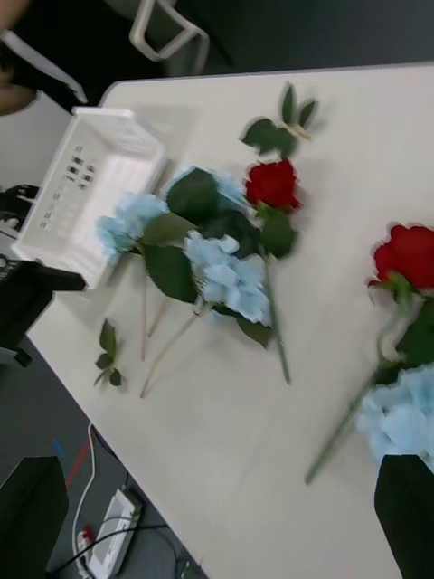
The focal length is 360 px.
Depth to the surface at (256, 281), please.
Relative to the camera, the surface at (256, 281) sits at a depth of 46.6 cm.
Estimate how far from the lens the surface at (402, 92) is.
The depth of the surface at (402, 92) is 46.9 cm.
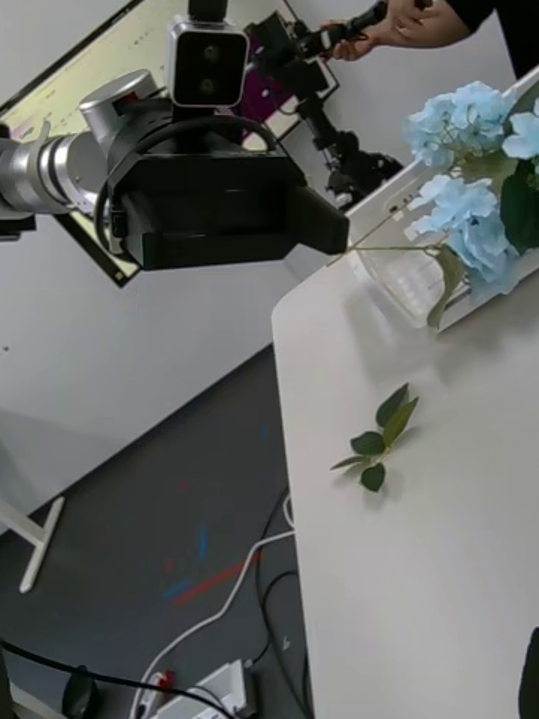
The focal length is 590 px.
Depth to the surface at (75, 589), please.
Relative to the camera, the surface at (75, 589) sits at a depth of 241.8 cm.
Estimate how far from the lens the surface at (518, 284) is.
The depth of the surface at (518, 284) is 68.4 cm.
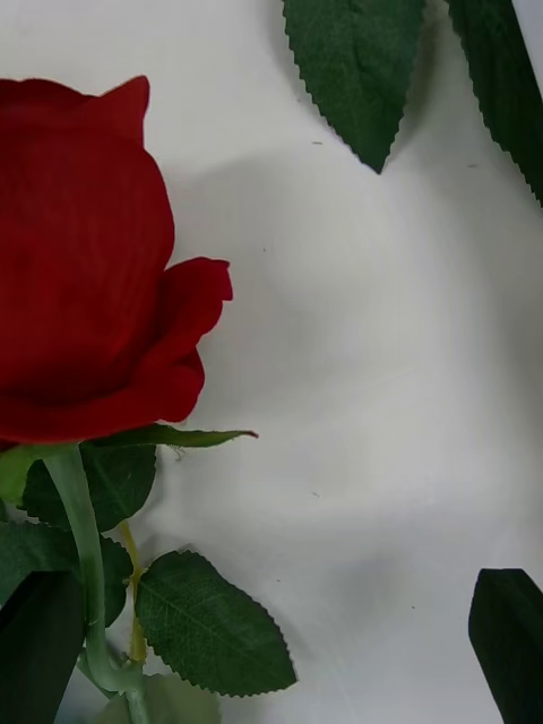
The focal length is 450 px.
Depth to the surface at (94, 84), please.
Relative to the camera, the surface at (94, 84) sits at a depth of 11.5 cm.
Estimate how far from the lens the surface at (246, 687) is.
The depth of the surface at (246, 687) is 13.9 cm.
